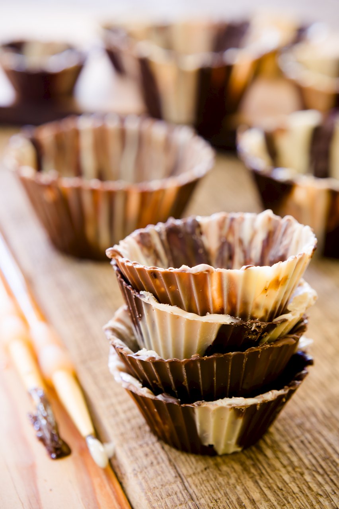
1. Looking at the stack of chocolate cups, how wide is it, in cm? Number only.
6.2
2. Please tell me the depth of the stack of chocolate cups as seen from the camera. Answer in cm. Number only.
26.8
